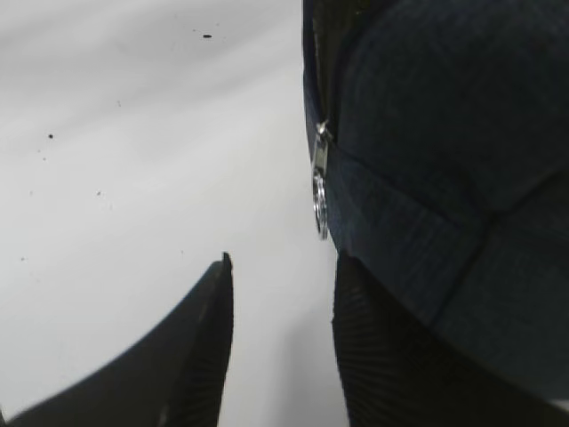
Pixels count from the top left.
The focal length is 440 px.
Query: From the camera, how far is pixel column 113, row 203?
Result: 24.6 centimetres
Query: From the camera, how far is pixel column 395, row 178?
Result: 11.8 centimetres
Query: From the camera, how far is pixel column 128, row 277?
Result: 21.4 centimetres
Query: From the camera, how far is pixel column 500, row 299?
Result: 12.4 centimetres
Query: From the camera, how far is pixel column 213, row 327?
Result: 9.3 centimetres
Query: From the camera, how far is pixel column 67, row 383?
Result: 18.4 centimetres
